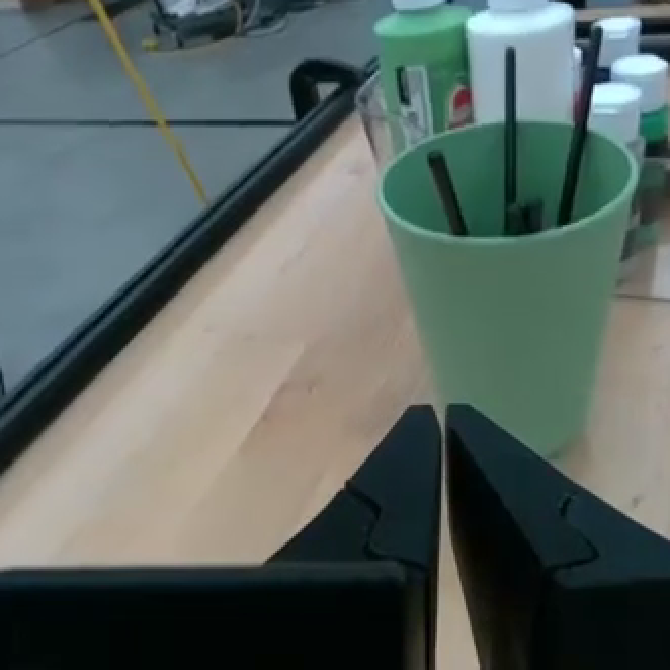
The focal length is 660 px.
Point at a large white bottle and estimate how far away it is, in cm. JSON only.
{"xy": [527, 23], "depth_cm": 28.6}
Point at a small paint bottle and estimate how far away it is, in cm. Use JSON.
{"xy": [640, 69], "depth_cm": 32.3}
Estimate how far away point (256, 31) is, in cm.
423.0
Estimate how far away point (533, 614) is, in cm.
6.2
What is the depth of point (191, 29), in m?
4.20
